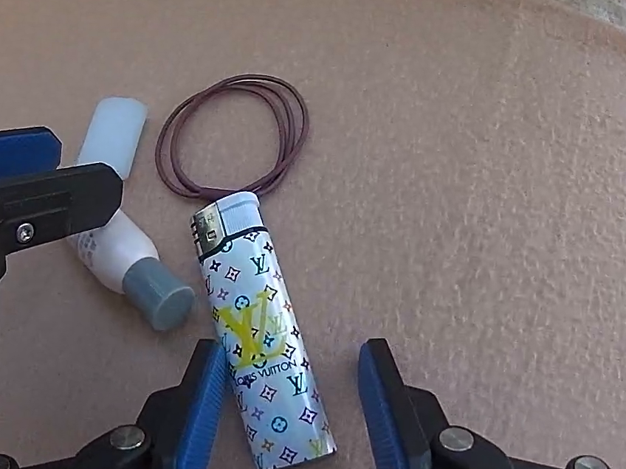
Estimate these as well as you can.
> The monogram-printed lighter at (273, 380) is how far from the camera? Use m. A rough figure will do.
0.12 m.
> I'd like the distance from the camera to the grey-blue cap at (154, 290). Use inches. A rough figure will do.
5 in.
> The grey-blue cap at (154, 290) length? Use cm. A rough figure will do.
2 cm.
